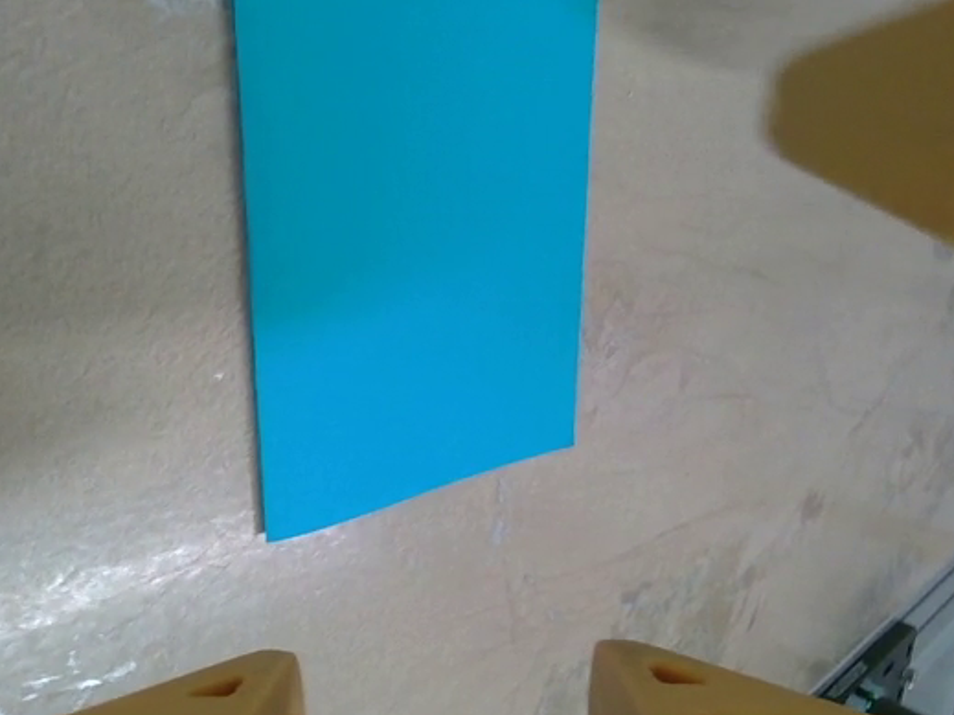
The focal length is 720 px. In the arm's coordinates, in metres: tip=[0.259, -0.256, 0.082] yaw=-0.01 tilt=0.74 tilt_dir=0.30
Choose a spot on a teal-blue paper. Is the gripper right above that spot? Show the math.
Teal-blue paper: pixel (418, 107)
Spot straight below the gripper: (220, 521)
Gap right in the picture ≈ 0.047 m
Gap up in the picture ≈ 0.082 m
Picture right, in the arm's axes = (cos(yaw), sin(yaw)) = (cos(-0.01), sin(-0.01)) = (1.000, -0.010)
Picture up, in the arm's axes = (-sin(yaw), cos(yaw)) = (0.010, 1.000)
Move = gap right × picture right + gap up × picture up = 0.047 × (1.000, -0.010) + 0.082 × (0.010, 1.000) = (0.048, 0.082) m
New position = tip + move = (0.259, -0.256) + (0.048, 0.082) = (0.307, -0.174) m
Length of the move = √(0.048² + 0.082²) = 0.095 m
Lined up (within 0.02 m)? 0.095 ≥ 0.02, so no
